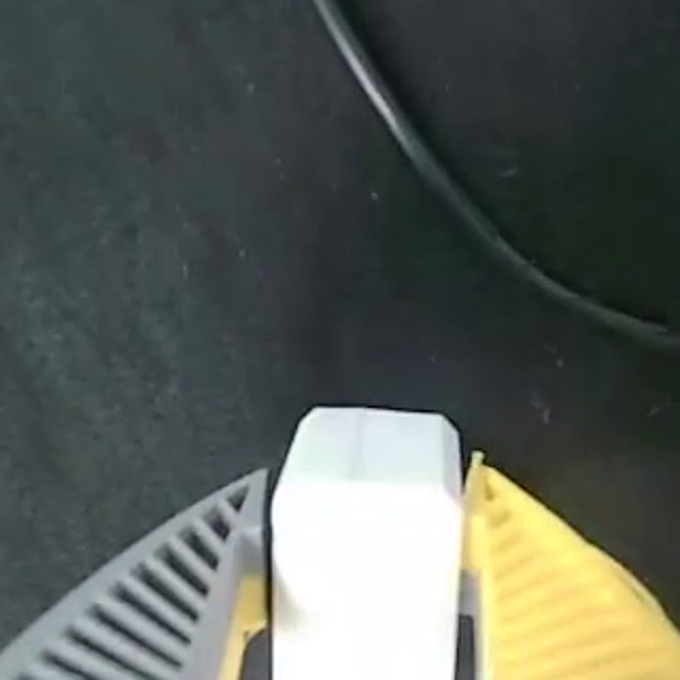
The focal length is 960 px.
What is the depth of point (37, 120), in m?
0.11
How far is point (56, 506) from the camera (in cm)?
12.6
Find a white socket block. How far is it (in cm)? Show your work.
Pixel: (362, 557)
Edges: (270, 640), (455, 640)
Apparent span = 455 - 270 = 185 px
True span ~ 2.2 cm
Depth = focal length * true span / apparent span = 960 * 2.2 / 185 = 11.4 cm
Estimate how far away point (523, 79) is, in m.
0.11
